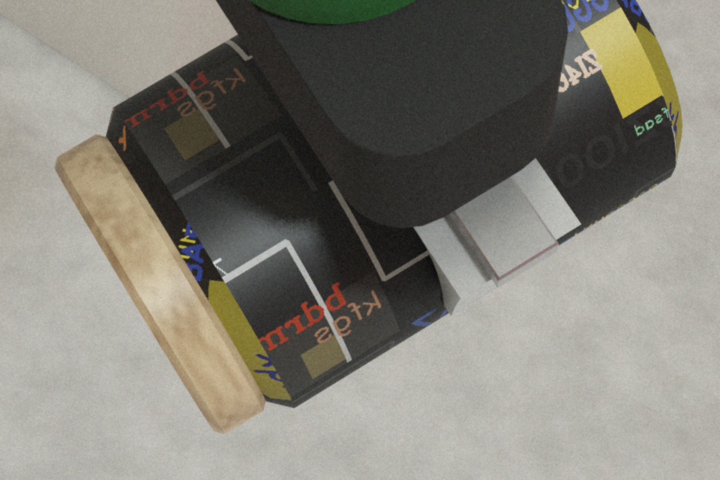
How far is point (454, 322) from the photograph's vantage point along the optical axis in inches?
73.72

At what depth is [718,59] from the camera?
2239 millimetres

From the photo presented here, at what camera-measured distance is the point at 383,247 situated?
414 millimetres

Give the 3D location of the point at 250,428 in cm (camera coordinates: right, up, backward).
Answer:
(-10.6, -18.3, -173.1)

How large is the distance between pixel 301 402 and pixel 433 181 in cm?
13.4

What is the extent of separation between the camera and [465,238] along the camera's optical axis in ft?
1.139

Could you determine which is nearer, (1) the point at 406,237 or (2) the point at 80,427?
(1) the point at 406,237

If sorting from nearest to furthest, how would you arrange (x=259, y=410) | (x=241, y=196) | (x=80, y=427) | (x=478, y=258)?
(x=478, y=258) → (x=241, y=196) → (x=259, y=410) → (x=80, y=427)

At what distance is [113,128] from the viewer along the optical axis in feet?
1.417

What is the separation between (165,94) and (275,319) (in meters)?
0.061

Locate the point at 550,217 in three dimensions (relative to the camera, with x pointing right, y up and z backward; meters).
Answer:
(0.037, 0.004, -0.349)

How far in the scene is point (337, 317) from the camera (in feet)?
1.372

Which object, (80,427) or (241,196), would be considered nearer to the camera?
(241,196)

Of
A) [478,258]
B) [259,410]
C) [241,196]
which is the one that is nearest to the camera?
[478,258]

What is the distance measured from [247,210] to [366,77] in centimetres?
10.5

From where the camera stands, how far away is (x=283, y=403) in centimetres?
44.1

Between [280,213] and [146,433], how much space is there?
1.321 m

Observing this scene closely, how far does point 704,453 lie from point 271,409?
0.452 meters

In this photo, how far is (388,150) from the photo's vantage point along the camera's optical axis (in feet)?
0.997

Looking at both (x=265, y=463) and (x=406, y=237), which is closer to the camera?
(x=406, y=237)

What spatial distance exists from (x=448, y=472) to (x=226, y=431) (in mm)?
1328

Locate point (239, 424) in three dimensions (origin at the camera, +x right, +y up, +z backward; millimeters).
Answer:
(-30, -45, -440)

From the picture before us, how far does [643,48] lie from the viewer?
42.0cm
